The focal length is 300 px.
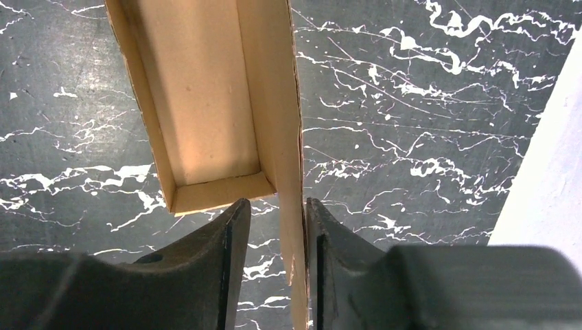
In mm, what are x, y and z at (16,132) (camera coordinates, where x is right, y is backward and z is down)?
(-226, -241, -29)

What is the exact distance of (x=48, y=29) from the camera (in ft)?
0.73

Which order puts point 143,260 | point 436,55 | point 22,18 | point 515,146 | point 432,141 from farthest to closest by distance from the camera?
point 515,146 → point 432,141 → point 436,55 → point 22,18 → point 143,260

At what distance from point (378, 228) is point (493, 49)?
26.0 centimetres

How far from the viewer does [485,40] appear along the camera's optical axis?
0.34 meters

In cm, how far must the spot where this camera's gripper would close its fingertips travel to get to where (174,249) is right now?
7.3

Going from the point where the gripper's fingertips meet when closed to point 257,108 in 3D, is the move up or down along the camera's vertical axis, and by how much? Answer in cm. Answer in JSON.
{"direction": "up", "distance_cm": 7.2}

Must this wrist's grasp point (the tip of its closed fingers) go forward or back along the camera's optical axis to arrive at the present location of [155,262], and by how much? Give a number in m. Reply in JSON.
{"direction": "back", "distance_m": 0.082}

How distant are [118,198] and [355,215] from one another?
0.881 ft

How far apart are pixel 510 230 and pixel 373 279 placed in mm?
558

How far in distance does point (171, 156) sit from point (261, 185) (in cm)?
9.1

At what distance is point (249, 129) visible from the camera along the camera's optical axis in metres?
0.30

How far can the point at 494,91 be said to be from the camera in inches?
14.76

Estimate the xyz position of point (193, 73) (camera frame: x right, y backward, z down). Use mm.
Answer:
(-88, -264, -84)

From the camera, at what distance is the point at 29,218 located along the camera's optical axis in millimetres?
268

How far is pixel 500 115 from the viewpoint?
39.3cm

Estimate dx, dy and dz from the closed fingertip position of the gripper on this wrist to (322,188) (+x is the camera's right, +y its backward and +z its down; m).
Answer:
(0.044, -0.202, 0.007)

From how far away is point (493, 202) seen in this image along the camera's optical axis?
45.4cm

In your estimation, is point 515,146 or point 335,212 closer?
point 335,212

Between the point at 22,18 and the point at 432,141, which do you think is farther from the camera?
the point at 432,141

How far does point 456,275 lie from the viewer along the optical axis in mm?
32

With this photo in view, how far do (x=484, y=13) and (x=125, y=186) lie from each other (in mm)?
423

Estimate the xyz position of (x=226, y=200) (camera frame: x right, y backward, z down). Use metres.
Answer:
(-0.059, -0.270, 0.029)

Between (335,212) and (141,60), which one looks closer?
(141,60)

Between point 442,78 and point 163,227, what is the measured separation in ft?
1.16

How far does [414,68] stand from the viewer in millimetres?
328

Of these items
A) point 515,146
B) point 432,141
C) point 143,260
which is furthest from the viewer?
point 515,146
